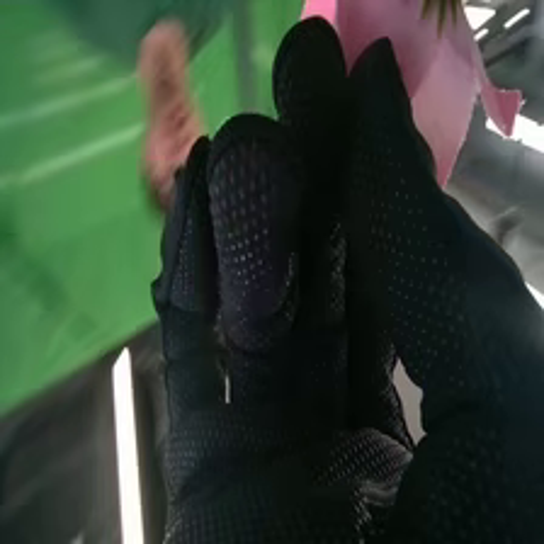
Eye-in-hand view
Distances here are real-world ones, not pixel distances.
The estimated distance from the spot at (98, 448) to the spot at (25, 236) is 50 inches.
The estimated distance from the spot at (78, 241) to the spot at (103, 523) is 49 inches.
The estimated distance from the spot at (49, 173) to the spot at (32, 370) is 20 inches.
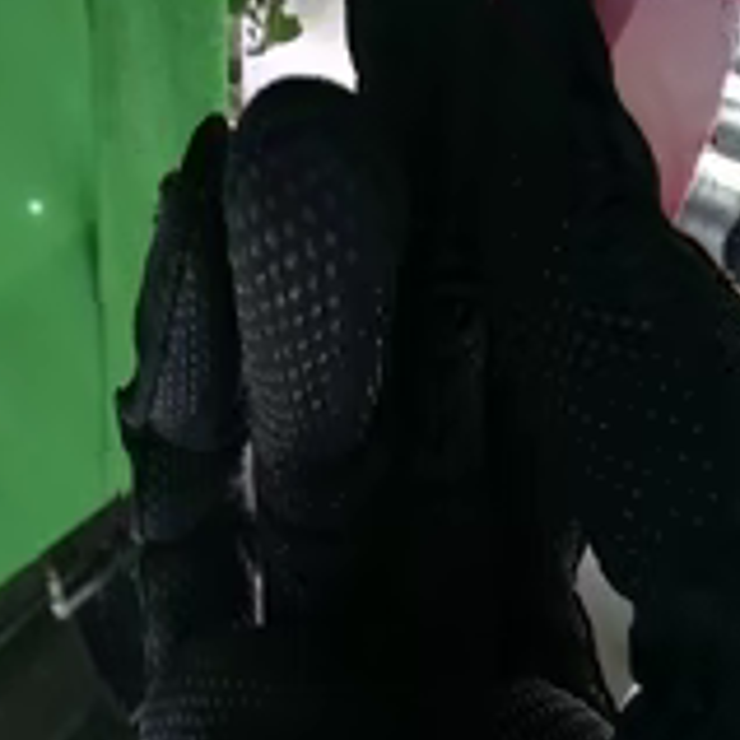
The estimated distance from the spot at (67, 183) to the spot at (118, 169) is 4 inches.
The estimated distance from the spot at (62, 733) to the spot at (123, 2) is 65 inches.
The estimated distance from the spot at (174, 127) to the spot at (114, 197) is 6 inches.
